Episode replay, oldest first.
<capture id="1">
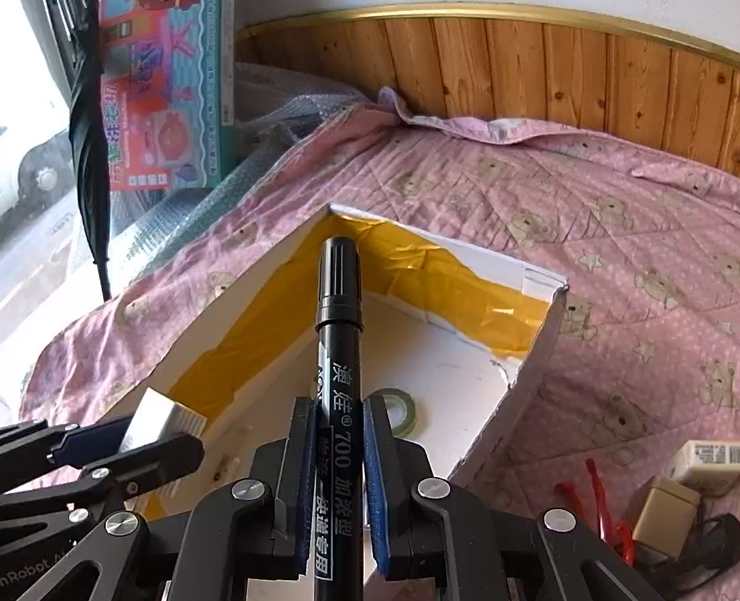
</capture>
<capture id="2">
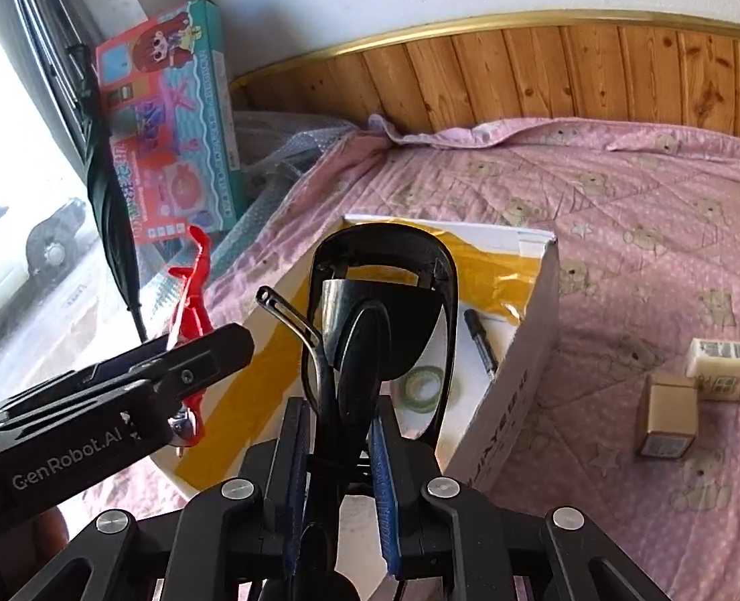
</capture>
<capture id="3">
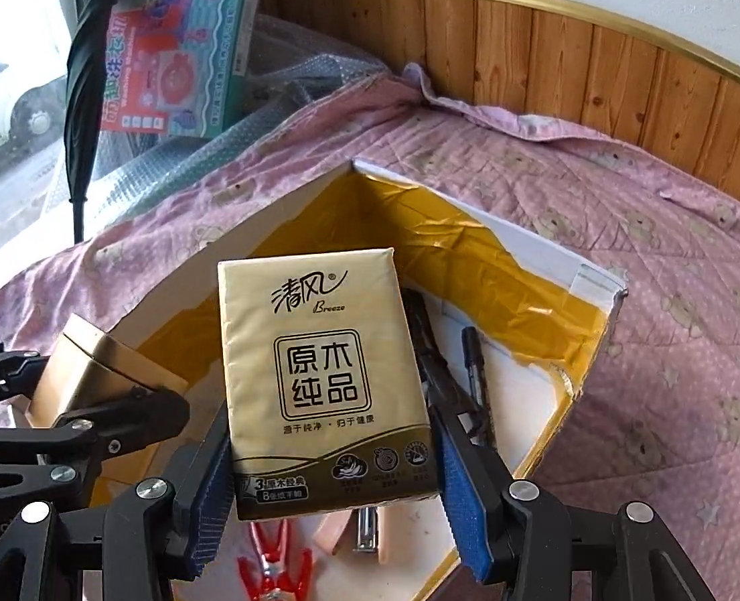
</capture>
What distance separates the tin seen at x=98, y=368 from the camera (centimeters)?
12.0cm
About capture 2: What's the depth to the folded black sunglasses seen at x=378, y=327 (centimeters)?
11.0cm
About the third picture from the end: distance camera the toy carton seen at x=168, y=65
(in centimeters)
59.4cm
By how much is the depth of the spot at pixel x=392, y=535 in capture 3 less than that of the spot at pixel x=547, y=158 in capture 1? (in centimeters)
30.8cm
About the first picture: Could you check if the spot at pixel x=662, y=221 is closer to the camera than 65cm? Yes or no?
yes
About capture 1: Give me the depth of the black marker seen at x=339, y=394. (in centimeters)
11.8cm
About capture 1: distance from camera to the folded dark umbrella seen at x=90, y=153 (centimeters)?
54.6cm
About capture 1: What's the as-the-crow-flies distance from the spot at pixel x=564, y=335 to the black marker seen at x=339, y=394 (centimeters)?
31.9cm
